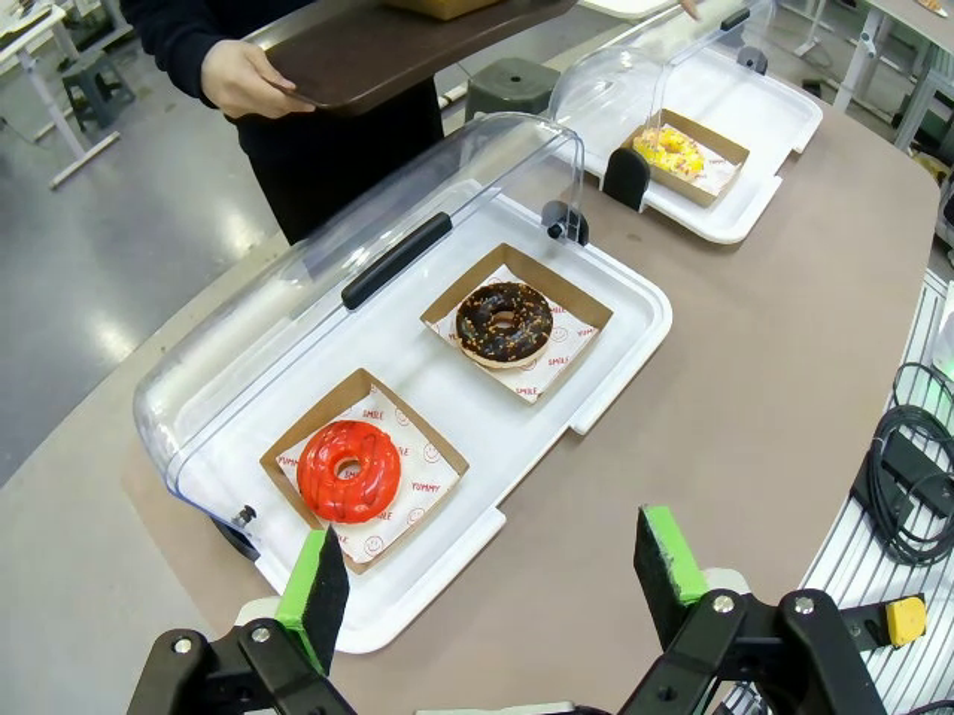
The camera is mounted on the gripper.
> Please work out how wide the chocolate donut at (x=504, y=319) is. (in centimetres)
9.0 cm.
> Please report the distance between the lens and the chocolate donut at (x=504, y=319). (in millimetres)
515 mm.
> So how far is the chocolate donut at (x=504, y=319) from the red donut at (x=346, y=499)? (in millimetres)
222 mm.
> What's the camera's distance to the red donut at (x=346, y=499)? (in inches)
16.8 in.
